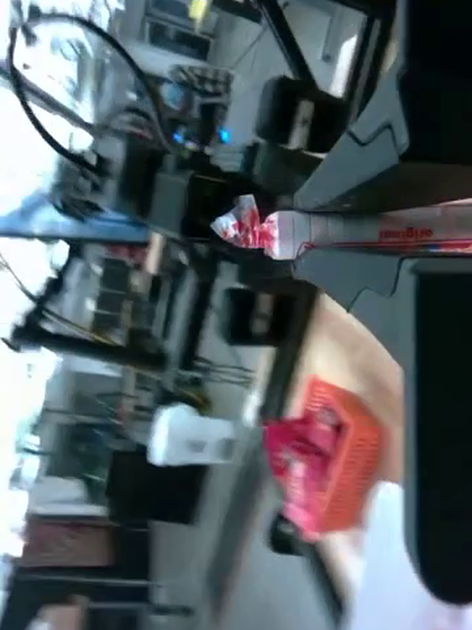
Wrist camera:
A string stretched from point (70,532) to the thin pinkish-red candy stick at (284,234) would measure 20.1 feet.
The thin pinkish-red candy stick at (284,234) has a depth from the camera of 0.3 feet.
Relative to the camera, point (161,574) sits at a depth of 17.3 feet.
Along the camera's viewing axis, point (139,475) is 13.8 feet out.
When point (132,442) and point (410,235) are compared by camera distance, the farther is point (132,442).
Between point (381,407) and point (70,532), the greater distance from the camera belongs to point (70,532).
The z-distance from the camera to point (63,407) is 15.6 feet.
